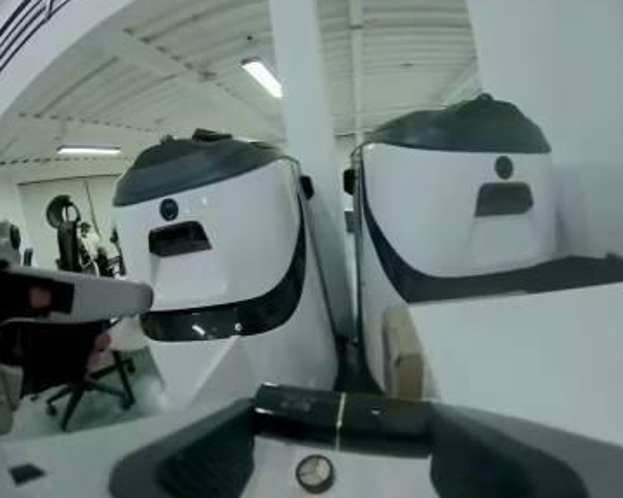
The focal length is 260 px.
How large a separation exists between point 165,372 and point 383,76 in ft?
14.169

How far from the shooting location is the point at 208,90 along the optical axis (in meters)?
3.057

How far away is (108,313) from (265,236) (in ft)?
1.616

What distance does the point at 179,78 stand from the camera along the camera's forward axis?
262.3cm

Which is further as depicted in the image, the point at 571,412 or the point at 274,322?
the point at 274,322

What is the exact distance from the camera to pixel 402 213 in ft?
1.945

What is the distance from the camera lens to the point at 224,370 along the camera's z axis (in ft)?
0.878

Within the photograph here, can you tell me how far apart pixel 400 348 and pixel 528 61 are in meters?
1.068

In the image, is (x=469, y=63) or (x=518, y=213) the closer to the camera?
(x=518, y=213)

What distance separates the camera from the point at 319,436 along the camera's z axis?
7.5 cm

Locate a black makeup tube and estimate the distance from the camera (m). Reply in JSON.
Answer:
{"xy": [346, 421], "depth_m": 0.076}

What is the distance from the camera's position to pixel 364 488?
0.772 ft

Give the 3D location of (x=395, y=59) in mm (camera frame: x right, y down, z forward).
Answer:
(1024, -2528, 2979)

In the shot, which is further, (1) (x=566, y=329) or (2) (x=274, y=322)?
(2) (x=274, y=322)

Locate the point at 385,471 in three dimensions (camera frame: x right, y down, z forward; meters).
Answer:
(0.086, 0.280, 0.251)

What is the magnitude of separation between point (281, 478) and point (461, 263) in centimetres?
54.2

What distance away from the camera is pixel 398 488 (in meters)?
0.224

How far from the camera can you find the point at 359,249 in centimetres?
90.7
